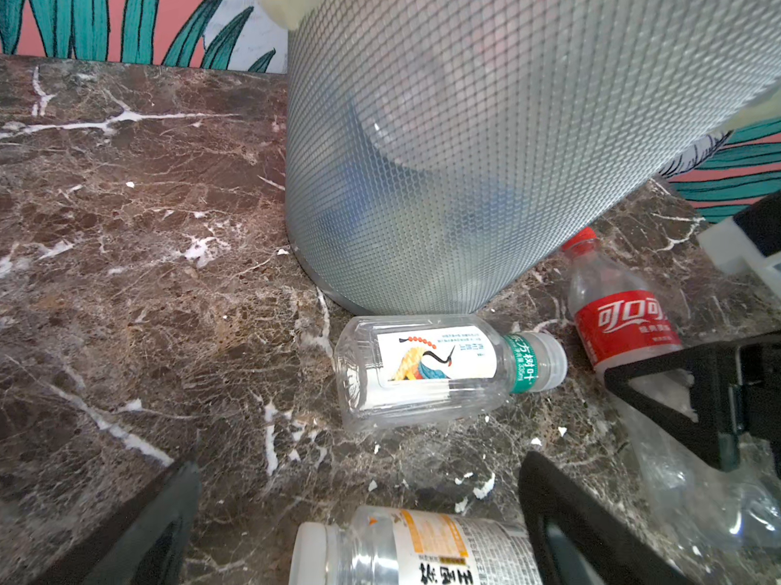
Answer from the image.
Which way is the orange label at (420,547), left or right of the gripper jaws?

Right

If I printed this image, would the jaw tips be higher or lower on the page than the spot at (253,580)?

Higher

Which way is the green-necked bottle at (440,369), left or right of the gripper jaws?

Right

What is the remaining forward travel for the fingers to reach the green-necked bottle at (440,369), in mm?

87 millimetres

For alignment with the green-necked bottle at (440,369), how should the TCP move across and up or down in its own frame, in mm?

Right by 50 millimetres, down by 40 millimetres

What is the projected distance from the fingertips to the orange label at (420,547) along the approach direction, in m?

0.021 metres

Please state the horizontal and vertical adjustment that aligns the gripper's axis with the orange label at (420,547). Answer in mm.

Right by 30 millimetres, down by 81 millimetres

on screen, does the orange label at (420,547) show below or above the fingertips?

Below

